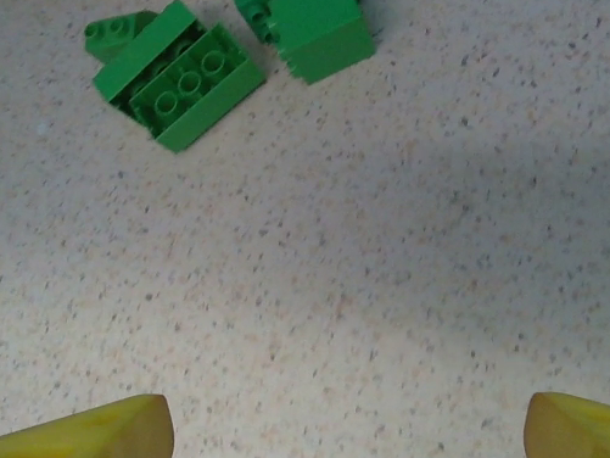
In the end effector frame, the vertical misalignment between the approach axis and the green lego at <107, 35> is 5.9 centimetres up.
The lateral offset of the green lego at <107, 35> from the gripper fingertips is 12.8 centimetres to the left.
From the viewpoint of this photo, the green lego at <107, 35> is 25.5 centimetres away.
